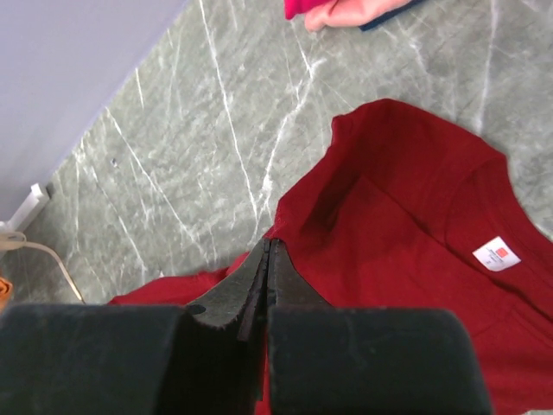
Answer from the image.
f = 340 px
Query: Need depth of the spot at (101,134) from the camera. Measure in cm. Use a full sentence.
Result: From the lens, the spot at (101,134) is about 56 cm away.
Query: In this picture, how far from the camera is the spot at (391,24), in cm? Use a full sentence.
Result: The z-distance from the camera to the spot at (391,24) is 32 cm.
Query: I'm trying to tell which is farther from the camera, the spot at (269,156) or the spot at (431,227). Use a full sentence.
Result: As for the spot at (269,156) and the spot at (431,227), the farther away is the spot at (269,156).
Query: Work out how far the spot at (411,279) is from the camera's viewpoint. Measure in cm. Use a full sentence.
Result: Looking through the camera, the spot at (411,279) is about 32 cm away.
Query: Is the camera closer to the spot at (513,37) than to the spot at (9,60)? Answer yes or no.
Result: yes
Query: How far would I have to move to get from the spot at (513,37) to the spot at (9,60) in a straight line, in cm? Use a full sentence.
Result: The distance of the spot at (513,37) from the spot at (9,60) is about 55 cm.
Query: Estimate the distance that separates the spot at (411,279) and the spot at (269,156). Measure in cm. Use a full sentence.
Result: Measured in 3D, the distance from the spot at (411,279) to the spot at (269,156) is 21 cm.
